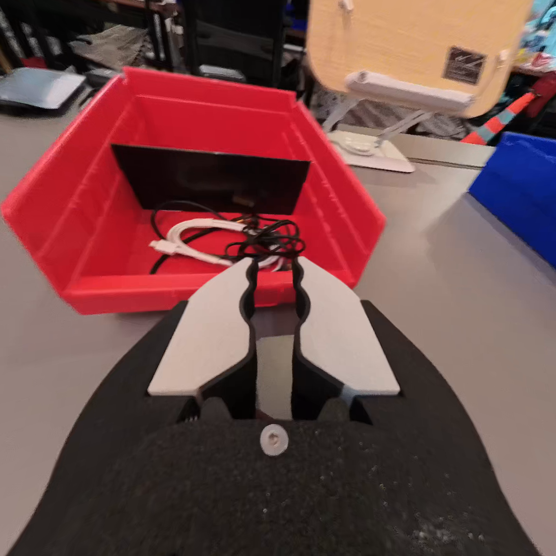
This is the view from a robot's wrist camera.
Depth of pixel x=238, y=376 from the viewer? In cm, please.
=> About 7 centimetres
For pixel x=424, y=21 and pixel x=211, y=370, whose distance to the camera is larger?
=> Pixel x=424, y=21
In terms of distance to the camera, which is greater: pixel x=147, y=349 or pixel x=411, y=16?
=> Pixel x=411, y=16
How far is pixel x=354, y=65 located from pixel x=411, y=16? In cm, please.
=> About 10 centimetres
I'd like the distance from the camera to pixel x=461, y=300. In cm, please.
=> About 27 centimetres
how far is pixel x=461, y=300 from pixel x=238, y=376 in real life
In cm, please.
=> About 30 centimetres
